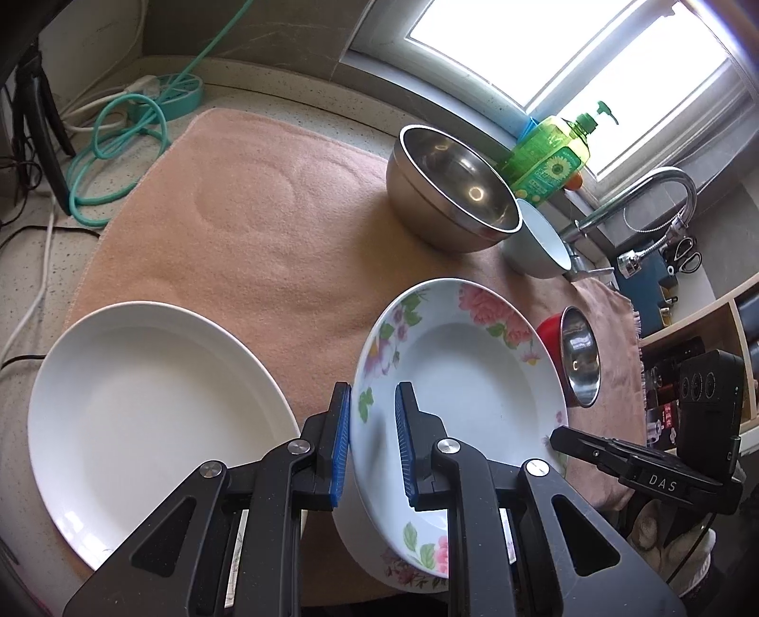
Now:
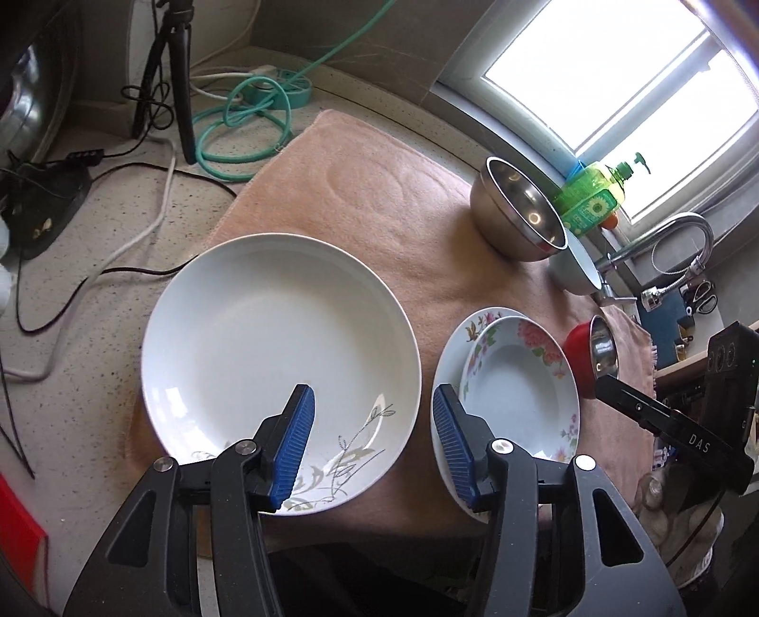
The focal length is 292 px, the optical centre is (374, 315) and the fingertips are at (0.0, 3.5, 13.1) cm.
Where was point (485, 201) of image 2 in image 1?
[403, 187]
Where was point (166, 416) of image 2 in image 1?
[71, 533]
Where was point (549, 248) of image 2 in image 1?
[495, 235]
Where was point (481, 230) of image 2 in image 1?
[404, 221]
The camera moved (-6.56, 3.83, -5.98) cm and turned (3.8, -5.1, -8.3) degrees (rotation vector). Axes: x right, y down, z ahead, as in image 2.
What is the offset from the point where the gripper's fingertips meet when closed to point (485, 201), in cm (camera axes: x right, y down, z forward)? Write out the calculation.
Same point in image 1: (403, 187)
Lens distortion: too large to triangulate
Depth ≈ 28.6 cm
Right of the camera ≈ 12.2 cm
Down from the camera ≈ -12.5 cm
Offset = (right, down, depth) - fingertips = (12.2, -12.5, 28.6) - (0.0, 3.5, 13.1) = (12.2, -16.0, 15.5) cm
If I closed now, would that point be between the fingertips? no
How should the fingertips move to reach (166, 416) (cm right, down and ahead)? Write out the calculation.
Same point in image 1: (71, 533)
Lens distortion: too large to triangulate
Depth ≈ 12.4 cm
Right of the camera ≈ -11.5 cm
Down from the camera ≈ 5.6 cm
Offset = (right, down, depth) - fingertips = (-11.5, 5.6, 12.4) - (0.0, 3.5, 13.1) = (-11.5, 2.1, -0.7) cm
If I closed now, would that point be between the fingertips? no
